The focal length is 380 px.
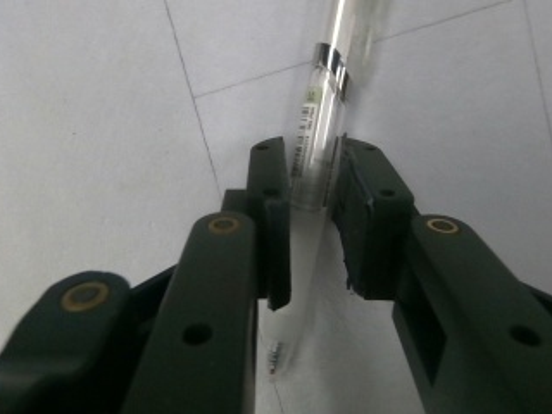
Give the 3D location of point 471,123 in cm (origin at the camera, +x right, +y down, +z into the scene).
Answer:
(5.4, -2.3, 10.0)

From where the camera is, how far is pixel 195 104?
0.365 feet

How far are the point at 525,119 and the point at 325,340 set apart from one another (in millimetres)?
85

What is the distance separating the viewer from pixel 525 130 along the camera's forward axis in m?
0.098

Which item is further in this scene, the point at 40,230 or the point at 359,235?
the point at 40,230

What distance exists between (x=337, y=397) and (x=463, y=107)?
3.72 inches

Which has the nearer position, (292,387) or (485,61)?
(485,61)

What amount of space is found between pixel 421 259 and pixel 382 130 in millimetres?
48

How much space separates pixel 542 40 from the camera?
0.311 ft

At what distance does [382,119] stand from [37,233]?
11.6 cm

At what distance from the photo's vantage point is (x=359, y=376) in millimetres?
115

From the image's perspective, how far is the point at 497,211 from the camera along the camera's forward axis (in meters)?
0.102

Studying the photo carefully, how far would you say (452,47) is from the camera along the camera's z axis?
0.098m

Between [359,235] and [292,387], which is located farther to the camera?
[292,387]

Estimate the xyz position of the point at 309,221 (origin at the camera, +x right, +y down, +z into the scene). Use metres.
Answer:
(0.009, 0.004, 0.101)

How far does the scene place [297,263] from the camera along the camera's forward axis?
105mm

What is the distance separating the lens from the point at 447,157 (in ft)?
0.337

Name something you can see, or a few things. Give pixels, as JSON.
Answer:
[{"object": "clear pen", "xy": [318, 130]}]
